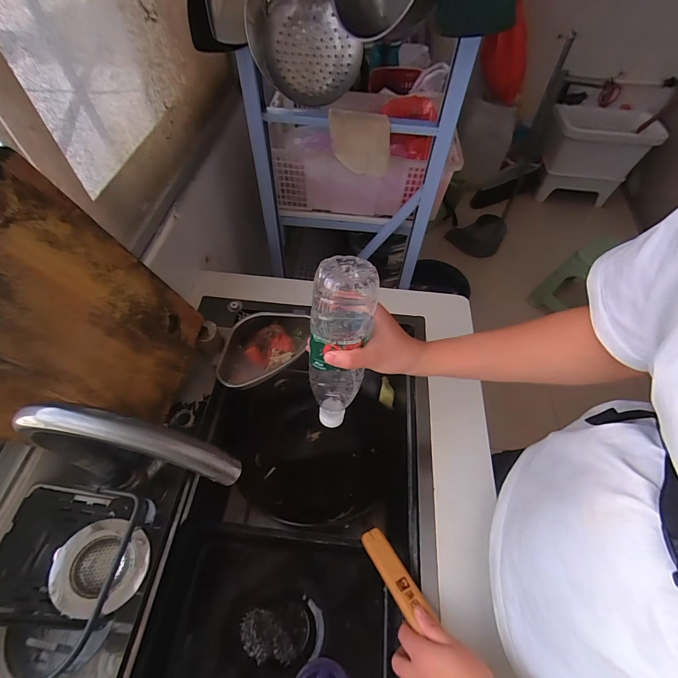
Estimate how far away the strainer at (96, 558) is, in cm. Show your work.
Endpoints: (50, 569), (148, 569)
Real span ≈ 10.6 cm
Apparent span = 148 - 50 = 98 px
Focal length ≈ 350 px
Depth = focal length × real span / apparent span = 350 × 10.6 / 98 = 37.9 cm
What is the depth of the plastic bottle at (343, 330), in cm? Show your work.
Endpoints: (349, 255), (332, 428)
Real span ≈ 19.7 cm
Apparent span = √((349 - 332)² + (428 - 255)²) = 174 px
Depth = focal length × real span / apparent span = 350 × 19.7 / 174 = 39.6 cm
